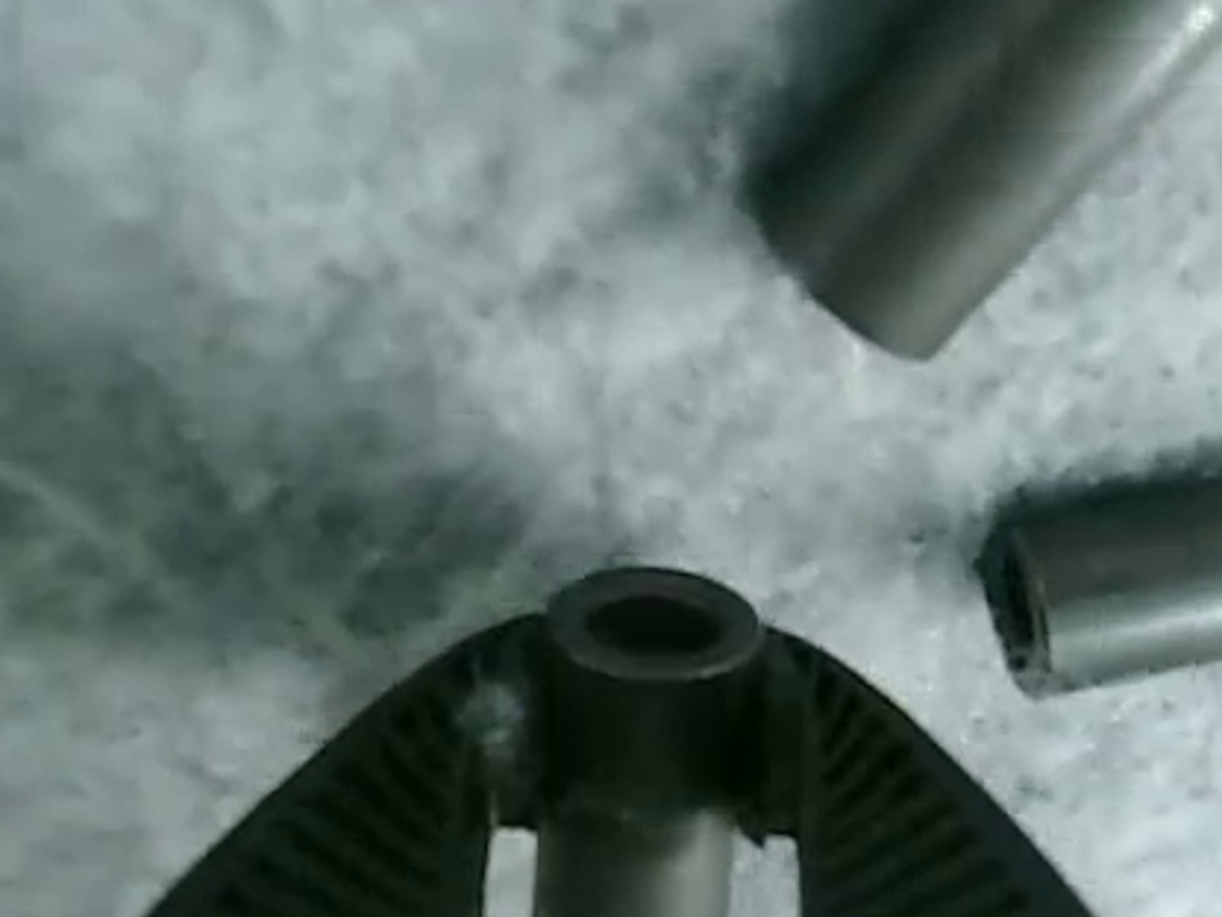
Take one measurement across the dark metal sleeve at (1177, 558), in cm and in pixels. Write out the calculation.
Physical size ~ 1.8 cm
Edges: (1162, 482), (1198, 663)
Size in pixels = sqrt((1198 - 1162)**2 + (663 - 482)**2) = 185 px
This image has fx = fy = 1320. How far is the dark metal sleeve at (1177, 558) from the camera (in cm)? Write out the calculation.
Depth = focal length * physical size / size in pixels = 1320 * 1.8 / 185 = 12.8 cm
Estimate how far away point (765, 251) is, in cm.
11.0
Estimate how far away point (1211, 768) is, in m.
0.167
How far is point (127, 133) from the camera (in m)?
0.094
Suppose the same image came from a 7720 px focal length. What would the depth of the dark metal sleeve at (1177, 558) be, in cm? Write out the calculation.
Depth = focal length * physical size / size in pixels = 7720 * 1.8 / 185 = 75.1 cm
